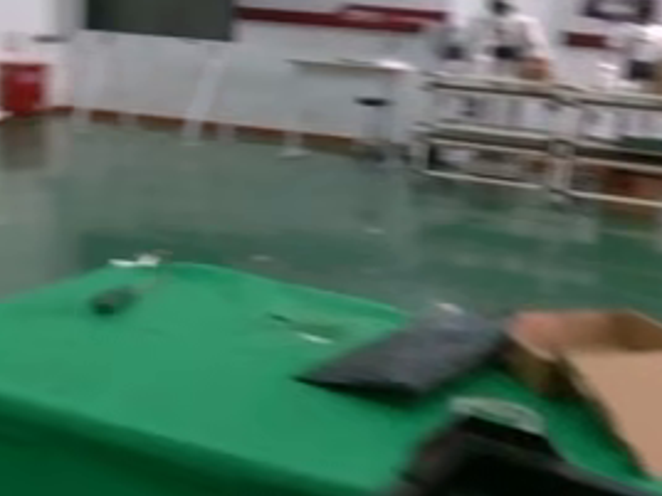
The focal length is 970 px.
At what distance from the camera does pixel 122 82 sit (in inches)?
346.04

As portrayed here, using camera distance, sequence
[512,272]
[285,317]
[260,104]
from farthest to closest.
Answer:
1. [260,104]
2. [512,272]
3. [285,317]

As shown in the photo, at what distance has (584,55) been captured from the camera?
287.90 inches

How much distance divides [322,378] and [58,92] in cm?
851.2

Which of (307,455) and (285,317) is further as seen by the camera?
(285,317)

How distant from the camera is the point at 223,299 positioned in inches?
57.02

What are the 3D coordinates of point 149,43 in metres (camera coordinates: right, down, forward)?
(-1.587, -1.802, 8.689)

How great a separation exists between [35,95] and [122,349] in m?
8.465

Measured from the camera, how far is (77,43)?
8936mm

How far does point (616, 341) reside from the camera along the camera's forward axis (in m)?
1.337

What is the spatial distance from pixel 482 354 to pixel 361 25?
23.384ft

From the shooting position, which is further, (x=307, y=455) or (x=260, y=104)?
(x=260, y=104)

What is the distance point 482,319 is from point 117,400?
0.490 metres

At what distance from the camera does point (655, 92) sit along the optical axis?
21.378 feet

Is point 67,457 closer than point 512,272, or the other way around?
point 67,457

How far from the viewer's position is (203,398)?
1.074m

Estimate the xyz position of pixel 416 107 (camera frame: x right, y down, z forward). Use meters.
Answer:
(0.697, -1.138, 7.859)

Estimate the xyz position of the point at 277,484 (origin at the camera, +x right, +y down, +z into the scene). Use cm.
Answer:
(-4.9, 22.4, 91.6)

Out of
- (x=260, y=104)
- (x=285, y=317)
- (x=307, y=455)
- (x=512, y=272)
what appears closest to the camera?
(x=307, y=455)

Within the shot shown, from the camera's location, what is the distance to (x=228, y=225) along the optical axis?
543.7cm

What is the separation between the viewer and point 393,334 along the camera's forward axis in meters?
1.286

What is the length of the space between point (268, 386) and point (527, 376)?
0.315m

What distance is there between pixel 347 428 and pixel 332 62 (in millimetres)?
7284
